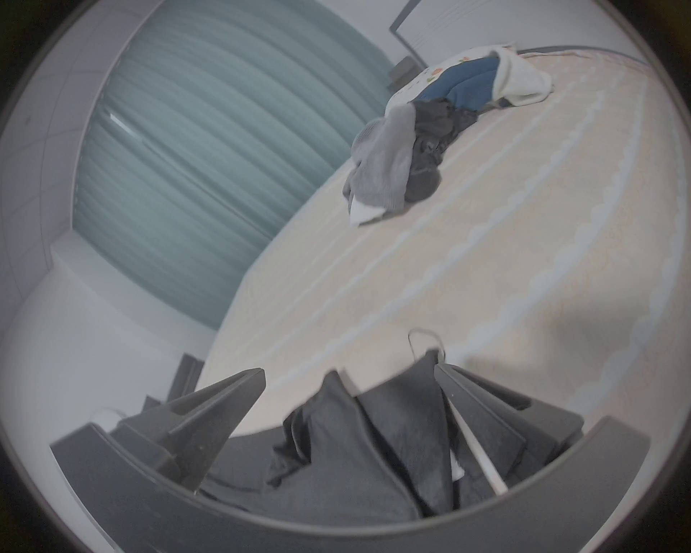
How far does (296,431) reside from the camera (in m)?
0.157

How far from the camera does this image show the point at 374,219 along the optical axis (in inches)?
12.65

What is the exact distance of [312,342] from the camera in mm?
250

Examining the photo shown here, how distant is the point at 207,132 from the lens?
972 mm

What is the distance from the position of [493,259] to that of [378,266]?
135 millimetres

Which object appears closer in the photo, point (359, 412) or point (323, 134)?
point (359, 412)

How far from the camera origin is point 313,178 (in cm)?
131.1

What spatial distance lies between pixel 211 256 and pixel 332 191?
5.030 ft

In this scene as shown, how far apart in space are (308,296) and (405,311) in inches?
8.18

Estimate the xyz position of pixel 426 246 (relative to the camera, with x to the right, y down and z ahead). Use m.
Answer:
(0.091, -0.034, 0.198)

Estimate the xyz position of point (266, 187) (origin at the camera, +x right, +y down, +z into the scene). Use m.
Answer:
(-0.609, -0.695, 1.304)

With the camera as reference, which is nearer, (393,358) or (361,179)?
(393,358)

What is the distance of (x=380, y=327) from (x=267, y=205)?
150.6 cm

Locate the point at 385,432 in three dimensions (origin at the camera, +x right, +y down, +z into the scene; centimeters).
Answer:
(3.0, 11.4, 11.0)

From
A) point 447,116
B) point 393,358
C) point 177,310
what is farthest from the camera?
point 177,310

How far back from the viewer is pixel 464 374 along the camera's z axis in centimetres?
7.0

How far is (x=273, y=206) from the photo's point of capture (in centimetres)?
139.4

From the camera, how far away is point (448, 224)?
190 millimetres

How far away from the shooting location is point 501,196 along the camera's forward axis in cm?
15.1

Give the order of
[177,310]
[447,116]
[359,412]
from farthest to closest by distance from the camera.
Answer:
[177,310] → [447,116] → [359,412]

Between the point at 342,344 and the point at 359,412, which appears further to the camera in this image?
the point at 342,344

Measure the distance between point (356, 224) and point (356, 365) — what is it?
0.879 feet

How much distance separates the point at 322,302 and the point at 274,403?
0.170 meters
